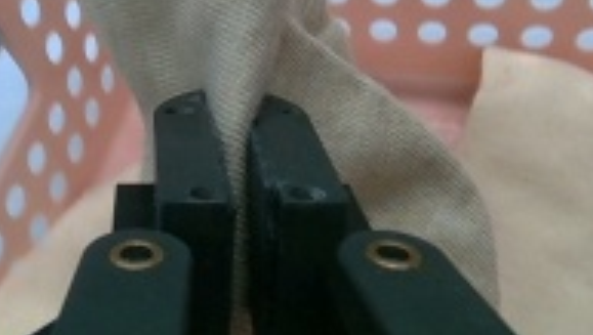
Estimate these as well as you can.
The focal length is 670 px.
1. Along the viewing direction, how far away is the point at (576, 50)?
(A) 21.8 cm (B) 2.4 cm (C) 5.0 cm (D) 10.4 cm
(A)
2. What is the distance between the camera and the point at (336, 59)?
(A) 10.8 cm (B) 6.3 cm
(A)
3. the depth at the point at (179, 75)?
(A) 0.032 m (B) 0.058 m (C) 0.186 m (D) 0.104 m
(D)
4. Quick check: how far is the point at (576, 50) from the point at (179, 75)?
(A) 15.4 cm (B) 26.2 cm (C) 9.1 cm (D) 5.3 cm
(A)
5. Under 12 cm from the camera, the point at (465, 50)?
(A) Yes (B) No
(B)
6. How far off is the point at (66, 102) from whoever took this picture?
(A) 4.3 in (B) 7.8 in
(B)
